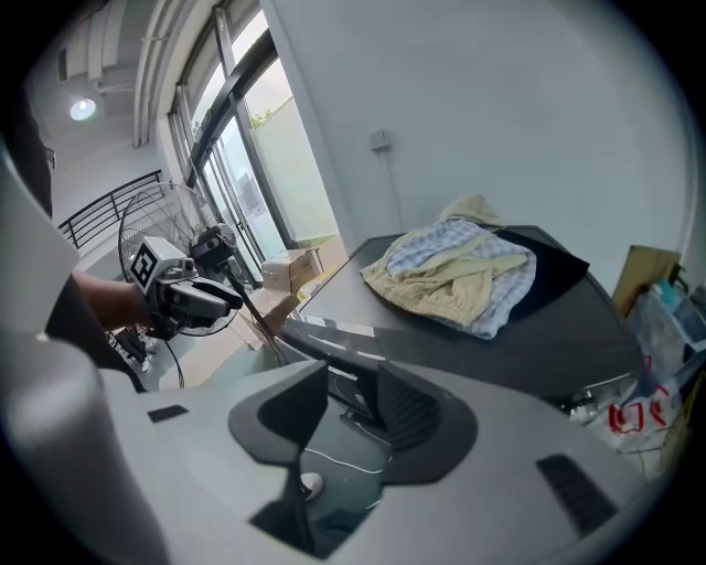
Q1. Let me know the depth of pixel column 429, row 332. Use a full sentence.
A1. Pixel column 429, row 332 is at a depth of 206 millimeters.

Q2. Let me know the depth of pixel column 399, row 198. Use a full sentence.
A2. Pixel column 399, row 198 is at a depth of 752 millimeters.

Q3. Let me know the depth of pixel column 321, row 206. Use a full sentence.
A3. Pixel column 321, row 206 is at a depth of 1414 millimeters.

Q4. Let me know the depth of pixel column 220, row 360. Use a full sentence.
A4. Pixel column 220, row 360 is at a depth of 1533 millimeters.

